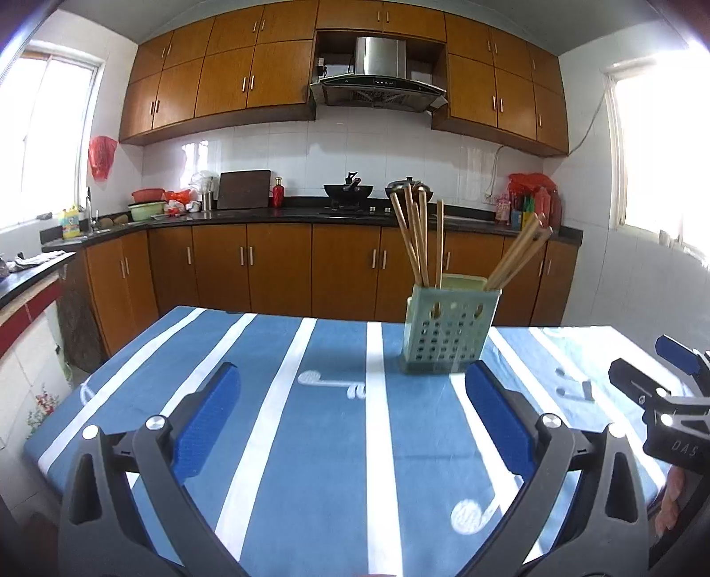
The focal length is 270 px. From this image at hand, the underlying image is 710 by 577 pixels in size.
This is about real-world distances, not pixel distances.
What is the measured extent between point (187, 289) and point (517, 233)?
85.97 inches

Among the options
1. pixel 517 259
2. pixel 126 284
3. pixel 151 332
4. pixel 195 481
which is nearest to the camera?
pixel 195 481

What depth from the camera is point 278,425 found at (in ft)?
0.940

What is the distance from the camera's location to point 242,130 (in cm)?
175.5

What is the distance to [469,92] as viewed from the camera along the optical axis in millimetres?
1374

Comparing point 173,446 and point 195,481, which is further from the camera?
point 195,481

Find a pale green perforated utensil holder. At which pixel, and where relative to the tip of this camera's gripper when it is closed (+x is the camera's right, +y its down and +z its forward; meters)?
(448,329), offset (0.137, 0.022, 0.246)

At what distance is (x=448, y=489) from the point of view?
208mm

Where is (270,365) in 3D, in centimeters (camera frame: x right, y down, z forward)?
(-13.3, 11.8, 40.4)

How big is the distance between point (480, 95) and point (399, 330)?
182.7 centimetres

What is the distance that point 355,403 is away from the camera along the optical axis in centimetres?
33.6

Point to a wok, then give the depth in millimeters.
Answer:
(349, 190), 1545 millimeters

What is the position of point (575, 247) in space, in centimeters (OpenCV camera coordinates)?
(166.3, -31.9, 153.6)

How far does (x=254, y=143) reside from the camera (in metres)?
1.795

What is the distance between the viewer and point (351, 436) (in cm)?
28.2

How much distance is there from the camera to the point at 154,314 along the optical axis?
1545 millimetres

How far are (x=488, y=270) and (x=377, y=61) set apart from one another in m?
1.578

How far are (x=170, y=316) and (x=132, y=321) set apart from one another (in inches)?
50.10
